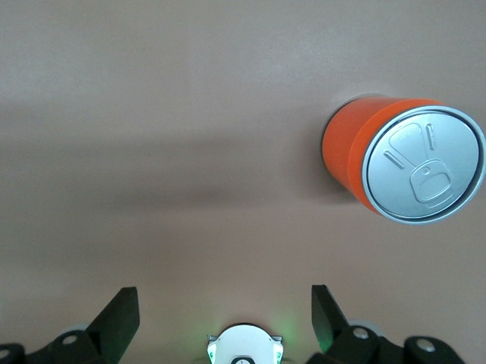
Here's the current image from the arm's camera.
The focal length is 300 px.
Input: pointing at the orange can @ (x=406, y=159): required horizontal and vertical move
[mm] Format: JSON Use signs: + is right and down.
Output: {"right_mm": 227, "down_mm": -65}
